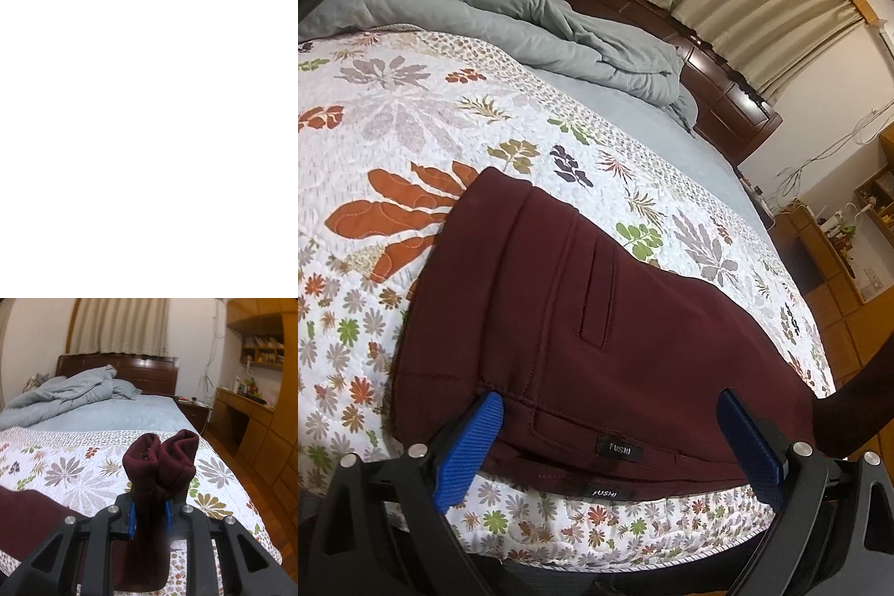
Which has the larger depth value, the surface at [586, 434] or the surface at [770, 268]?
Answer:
Of the surface at [586, 434] and the surface at [770, 268], the more remote from the camera is the surface at [770, 268].
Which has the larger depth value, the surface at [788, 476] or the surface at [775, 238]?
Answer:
Of the surface at [788, 476] and the surface at [775, 238], the more remote from the camera is the surface at [775, 238].
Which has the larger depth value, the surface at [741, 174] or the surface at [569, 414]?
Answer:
Of the surface at [741, 174] and the surface at [569, 414], the more remote from the camera is the surface at [741, 174].
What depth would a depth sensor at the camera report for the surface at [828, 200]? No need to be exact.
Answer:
The estimated depth of the surface at [828, 200] from the camera is 77 in.
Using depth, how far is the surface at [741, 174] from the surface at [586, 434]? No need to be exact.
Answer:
The distance separating the surface at [741, 174] and the surface at [586, 434] is roughly 88 in.
